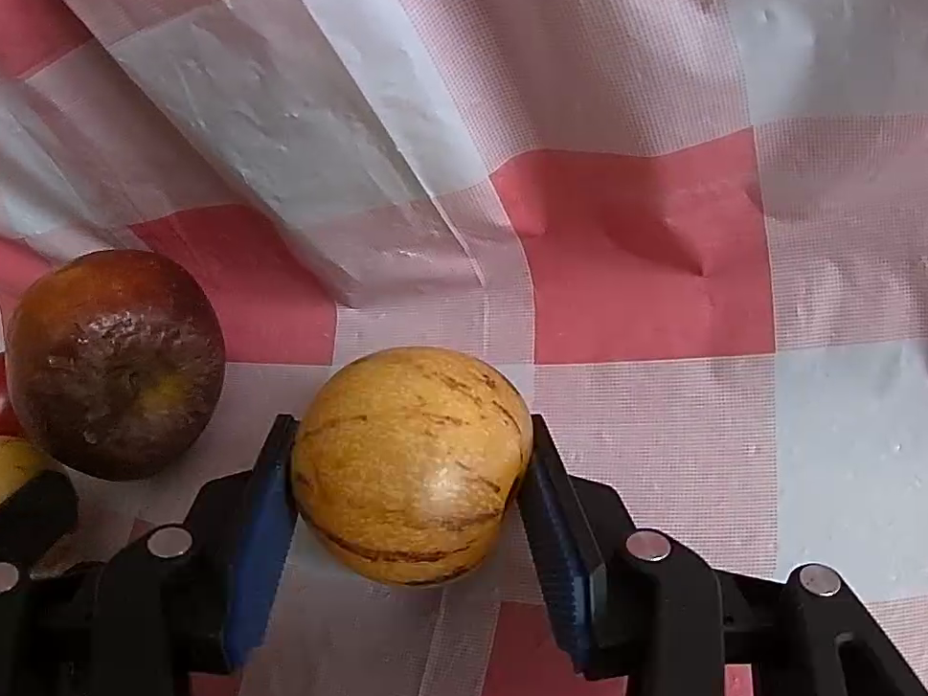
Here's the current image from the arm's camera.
To separate the dark shrivelled fruit at (115, 340) from the streaked yellow fruit at (413, 448) by inserting the gripper between them, on which side of the streaked yellow fruit at (413, 448) does it enter in the image, left or right?
Answer: left
A sideways reach starts at the dark shrivelled fruit at (115, 340) and ends at the streaked yellow fruit at (413, 448). Which image direction is that, right or left?
Answer: right
Pulled directly away from the camera, would the dark shrivelled fruit at (115, 340) lead the way ahead of the streaked yellow fruit at (413, 448)?
Answer: yes
